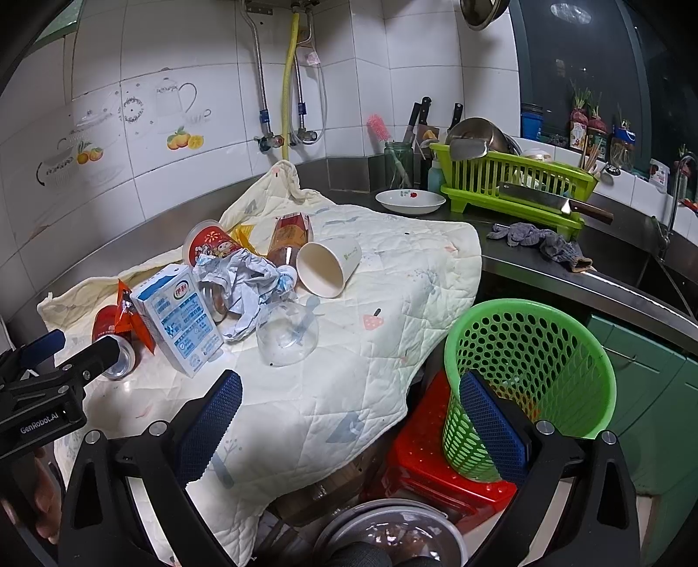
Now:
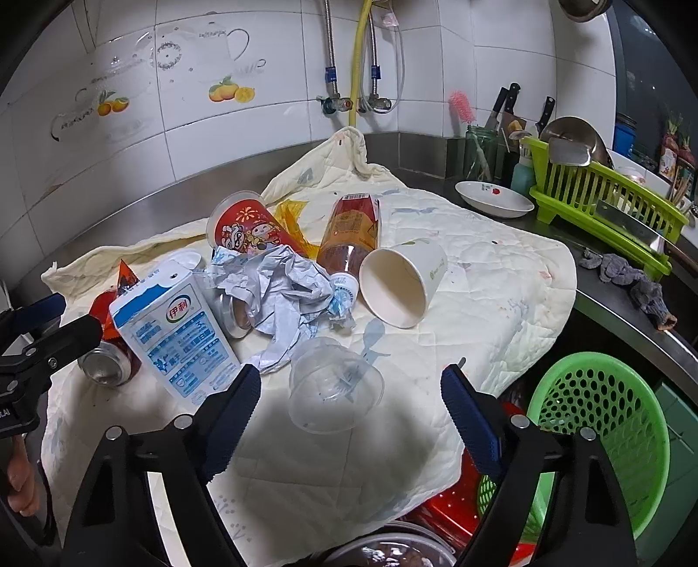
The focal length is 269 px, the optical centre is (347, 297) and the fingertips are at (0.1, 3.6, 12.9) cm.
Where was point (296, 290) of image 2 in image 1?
[254, 277]
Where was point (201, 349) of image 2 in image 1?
[195, 321]
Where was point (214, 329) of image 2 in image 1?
[203, 307]
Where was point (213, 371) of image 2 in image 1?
[203, 339]
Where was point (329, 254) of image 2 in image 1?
[274, 255]
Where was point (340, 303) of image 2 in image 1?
[284, 283]
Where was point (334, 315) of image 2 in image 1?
[282, 291]
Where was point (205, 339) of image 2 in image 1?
[197, 313]
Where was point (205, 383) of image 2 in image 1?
[198, 348]
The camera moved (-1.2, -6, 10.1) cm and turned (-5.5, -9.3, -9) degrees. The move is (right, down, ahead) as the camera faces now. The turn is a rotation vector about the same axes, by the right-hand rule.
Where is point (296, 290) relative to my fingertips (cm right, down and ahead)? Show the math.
Match in image 1: (254, 277)
Lens distortion: small
Corrected for the turn = (254, 277) rotated by (5.5, 9.3, 9) degrees = (306, 242)
Shift in y = 242 - 290 = -48 px
Pixels from centre = 242 - 297 = -55 px
Depth = (focal length * move down - pixels from centre * move ahead) / shift = (269 * (-6) - (-55) * 10.1) / (-48) = (-1614 - (-555.5)) / (-48) = -1058.5 / (-48) = 22.1 cm
Right of the camera = (x - centre x) * depth / focal length = (296 - 347) * 22.1 / 269 = -4.2 cm
Down from the camera = (y - centre y) * depth / focal length = (290 - 297) * 22.1 / 269 = -0.6 cm
Offset = (right, down, depth) - fingertips = (-4.2, -0.6, 22.1) - (0.1, 3.6, 12.9) = (-4.3, -4.2, 9.2) cm
If I closed now, would that point be between the fingertips? no
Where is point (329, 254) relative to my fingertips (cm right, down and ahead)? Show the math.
Match in image 1: (274, 255)
Lens distortion: small
Corrected for the turn = (274, 255) rotated by (5.5, 9.3, 9) degrees = (327, 222)
Shift in y = 222 - 254 = -32 px
Pixels from centre = 222 - 297 = -75 px
Depth = (focal length * move down - pixels from centre * move ahead) / shift = (269 * (-6) - (-75) * 10.1) / (-32) = (-1614 - (-757.5)) / (-32) = -856.5 / (-32) = 26.8 cm
Right of the camera = (x - centre x) * depth / focal length = (329 - 347) * 26.8 / 269 = -1.8 cm
Down from the camera = (y - centre y) * depth / focal length = (254 - 297) * 26.8 / 269 = -4.3 cm
Offset = (right, down, depth) - fingertips = (-1.8, -4.3, 26.8) - (0.1, 3.6, 12.9) = (-1.9, -7.9, 13.9) cm
If I closed now, would that point be between the fingertips? no
